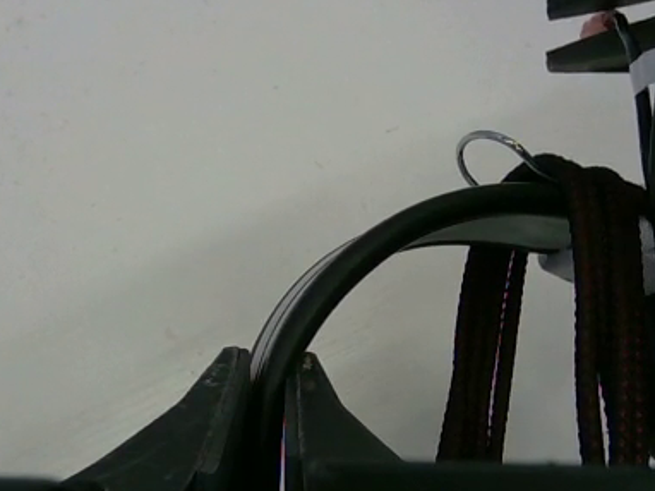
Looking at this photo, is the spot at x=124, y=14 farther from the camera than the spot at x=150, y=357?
yes

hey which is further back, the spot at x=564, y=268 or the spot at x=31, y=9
The spot at x=31, y=9 is more distant.

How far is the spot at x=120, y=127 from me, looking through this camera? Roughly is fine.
About 40 cm from the camera.

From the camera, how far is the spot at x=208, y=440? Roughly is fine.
9 cm.

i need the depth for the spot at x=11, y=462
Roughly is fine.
Roughly 29 cm.

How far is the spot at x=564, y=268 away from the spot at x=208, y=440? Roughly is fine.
Around 11 cm, point to point.

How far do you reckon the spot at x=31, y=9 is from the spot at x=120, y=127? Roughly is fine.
Close to 11 cm.

